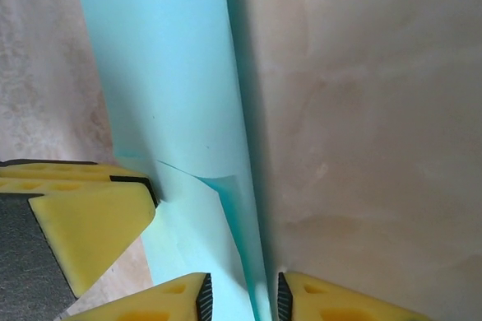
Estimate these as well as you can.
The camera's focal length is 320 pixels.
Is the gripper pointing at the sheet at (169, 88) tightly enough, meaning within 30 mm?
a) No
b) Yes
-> a)
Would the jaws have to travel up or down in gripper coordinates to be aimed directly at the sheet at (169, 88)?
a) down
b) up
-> b)
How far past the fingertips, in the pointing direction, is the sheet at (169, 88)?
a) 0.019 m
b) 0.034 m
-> b)
